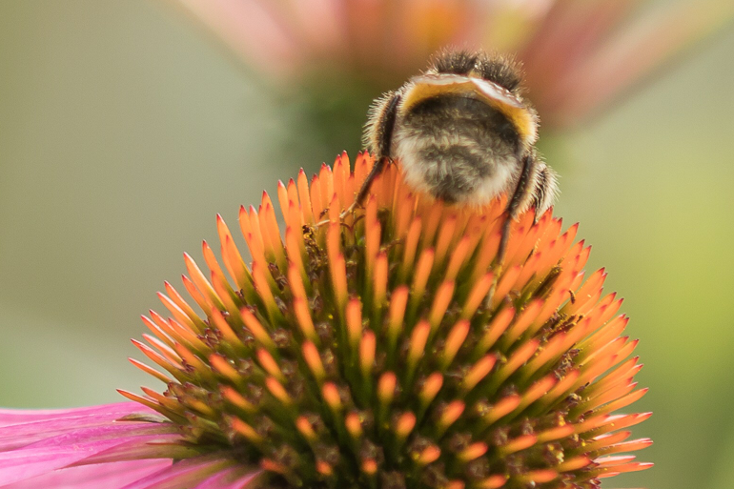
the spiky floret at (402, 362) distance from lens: 17 centimeters
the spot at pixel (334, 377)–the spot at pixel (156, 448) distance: 1 centimeter
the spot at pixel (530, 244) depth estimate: 17 centimeters
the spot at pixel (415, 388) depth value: 16 centimeters
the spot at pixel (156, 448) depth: 16 centimeters
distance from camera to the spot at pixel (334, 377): 16 centimeters
